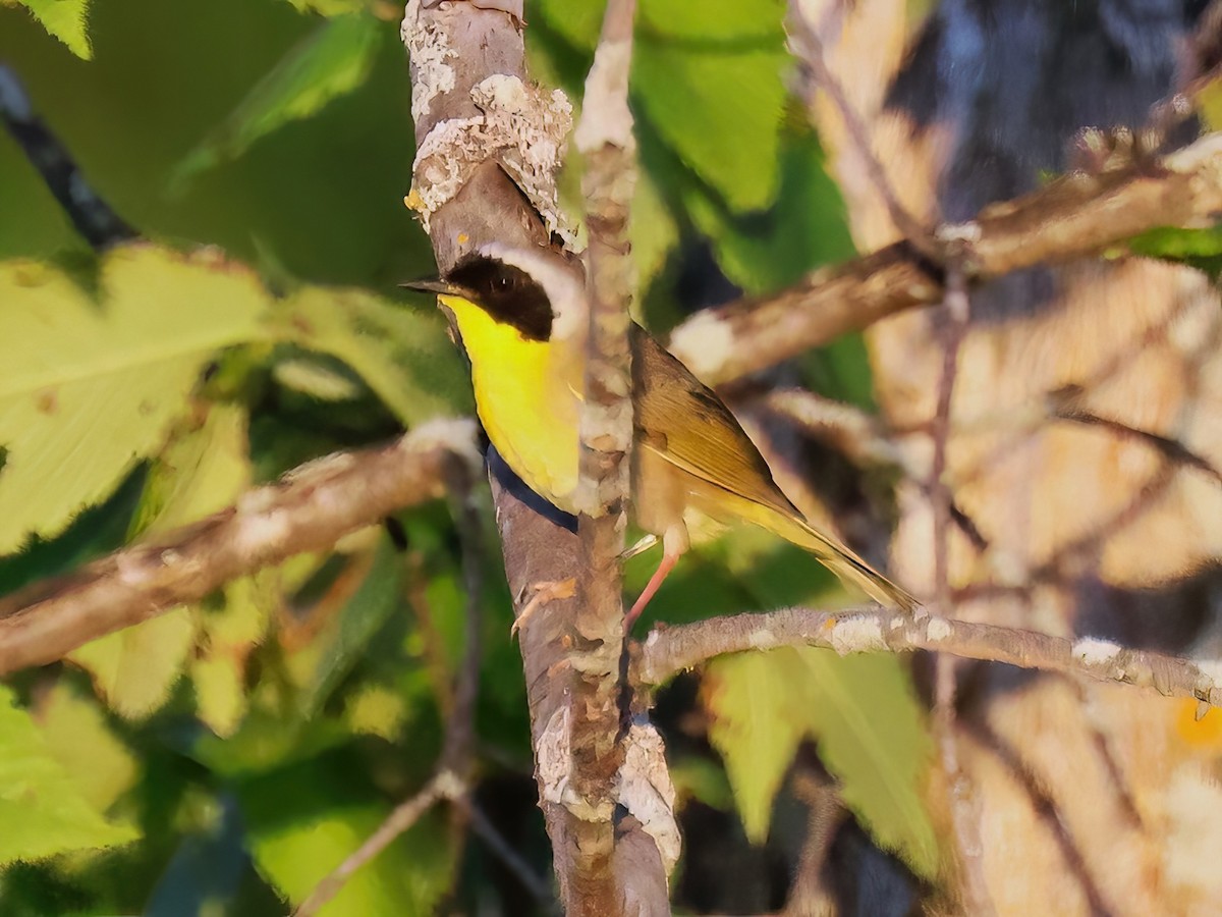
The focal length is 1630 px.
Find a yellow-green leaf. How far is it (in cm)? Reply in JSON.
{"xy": [841, 732], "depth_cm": 32.5}
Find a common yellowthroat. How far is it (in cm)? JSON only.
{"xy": [666, 415], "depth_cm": 30.5}
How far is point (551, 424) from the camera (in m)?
0.288
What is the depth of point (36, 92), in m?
0.342
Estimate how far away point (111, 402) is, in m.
0.310
